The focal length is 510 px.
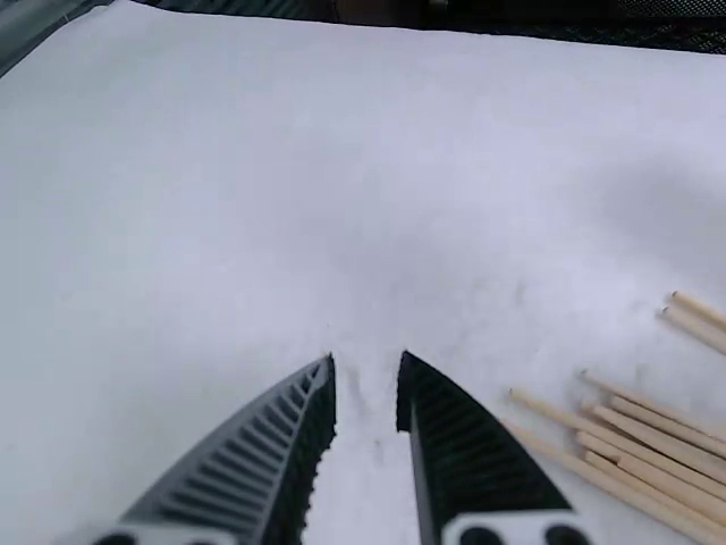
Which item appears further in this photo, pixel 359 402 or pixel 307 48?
pixel 307 48

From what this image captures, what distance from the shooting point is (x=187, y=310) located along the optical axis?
0.274 meters

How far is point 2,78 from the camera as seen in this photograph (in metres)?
0.454

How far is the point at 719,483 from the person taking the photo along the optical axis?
19.8cm

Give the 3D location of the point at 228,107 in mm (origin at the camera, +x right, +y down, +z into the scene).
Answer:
(-104, -128, 395)

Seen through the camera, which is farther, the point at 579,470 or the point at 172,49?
the point at 172,49

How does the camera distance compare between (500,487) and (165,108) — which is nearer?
(500,487)

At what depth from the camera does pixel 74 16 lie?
1.763ft

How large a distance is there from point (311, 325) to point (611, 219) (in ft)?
0.580

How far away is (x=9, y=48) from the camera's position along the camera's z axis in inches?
19.21

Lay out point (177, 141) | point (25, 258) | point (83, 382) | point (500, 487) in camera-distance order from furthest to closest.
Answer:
point (177, 141) > point (25, 258) > point (83, 382) > point (500, 487)

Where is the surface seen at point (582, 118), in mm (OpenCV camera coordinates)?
(148, -105, 348)

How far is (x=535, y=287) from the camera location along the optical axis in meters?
0.263

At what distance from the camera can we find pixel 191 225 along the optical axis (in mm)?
315

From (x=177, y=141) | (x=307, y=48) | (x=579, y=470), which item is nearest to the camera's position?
(x=579, y=470)

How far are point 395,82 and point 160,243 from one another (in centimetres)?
21.5

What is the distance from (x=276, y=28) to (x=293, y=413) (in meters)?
0.448

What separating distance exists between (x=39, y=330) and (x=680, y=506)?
1.014 ft

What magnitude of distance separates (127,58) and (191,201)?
8.56 inches

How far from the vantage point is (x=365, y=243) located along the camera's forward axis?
0.961ft

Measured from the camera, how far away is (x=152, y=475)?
0.221m

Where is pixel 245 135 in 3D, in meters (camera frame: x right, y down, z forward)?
(-0.085, -0.099, 0.369)

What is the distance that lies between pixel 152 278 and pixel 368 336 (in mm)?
130
